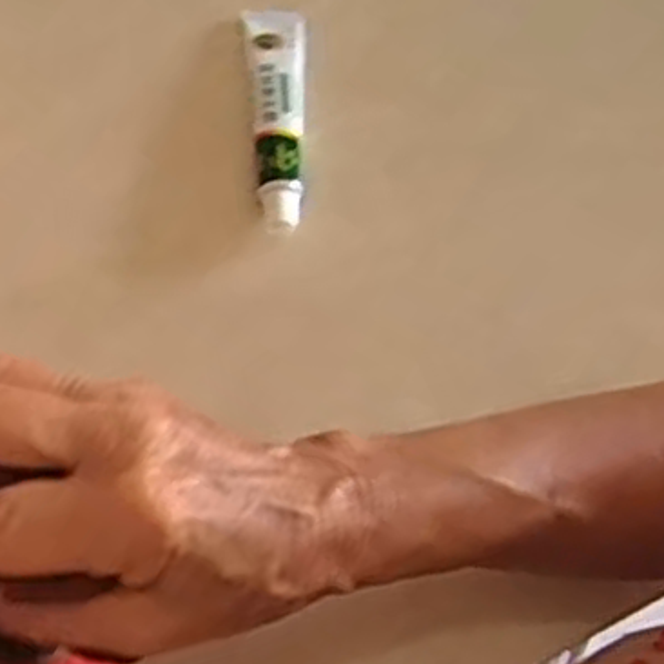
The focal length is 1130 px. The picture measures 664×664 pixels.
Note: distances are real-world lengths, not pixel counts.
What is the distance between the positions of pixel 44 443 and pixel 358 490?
0.094 meters

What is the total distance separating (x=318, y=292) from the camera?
471 mm

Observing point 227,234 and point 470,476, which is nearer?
point 470,476

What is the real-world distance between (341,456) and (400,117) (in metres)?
0.220

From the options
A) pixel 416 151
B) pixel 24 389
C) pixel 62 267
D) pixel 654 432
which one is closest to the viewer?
pixel 24 389

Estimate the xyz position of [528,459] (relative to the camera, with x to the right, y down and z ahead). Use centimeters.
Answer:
(6.0, 3.9, 36.8)

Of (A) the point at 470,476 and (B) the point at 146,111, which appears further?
(B) the point at 146,111

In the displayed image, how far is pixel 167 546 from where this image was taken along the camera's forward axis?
292mm

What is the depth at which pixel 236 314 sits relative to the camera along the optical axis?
0.464 m

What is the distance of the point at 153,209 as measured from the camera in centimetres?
47.3

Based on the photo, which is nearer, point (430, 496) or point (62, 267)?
point (430, 496)

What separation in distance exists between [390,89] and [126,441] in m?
0.278

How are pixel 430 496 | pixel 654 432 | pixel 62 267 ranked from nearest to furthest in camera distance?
pixel 430 496, pixel 654 432, pixel 62 267

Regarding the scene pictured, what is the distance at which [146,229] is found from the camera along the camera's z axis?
0.471m

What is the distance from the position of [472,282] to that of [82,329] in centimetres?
17.1

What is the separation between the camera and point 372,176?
509 mm

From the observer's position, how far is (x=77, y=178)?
479mm

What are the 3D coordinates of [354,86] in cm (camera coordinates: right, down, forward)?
(1.1, -11.4, 52.3)

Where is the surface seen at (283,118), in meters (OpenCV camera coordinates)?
(-0.021, -0.093, 0.490)

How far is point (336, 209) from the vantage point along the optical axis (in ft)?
1.620

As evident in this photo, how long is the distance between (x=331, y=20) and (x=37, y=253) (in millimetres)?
182

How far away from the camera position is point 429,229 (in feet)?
1.675
